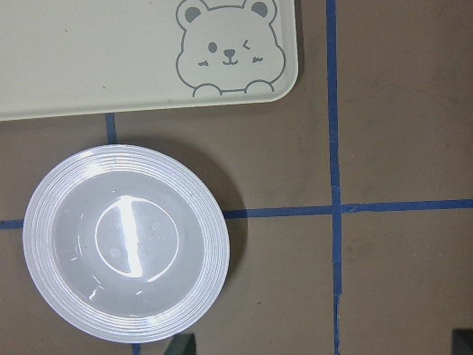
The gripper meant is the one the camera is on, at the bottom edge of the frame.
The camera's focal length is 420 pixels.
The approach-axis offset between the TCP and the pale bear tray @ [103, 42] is 11.7 in.
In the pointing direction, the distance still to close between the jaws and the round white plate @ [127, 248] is 12.5 in.
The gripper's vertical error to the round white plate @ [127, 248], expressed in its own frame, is 1.5 in down.
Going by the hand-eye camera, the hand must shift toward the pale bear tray up.
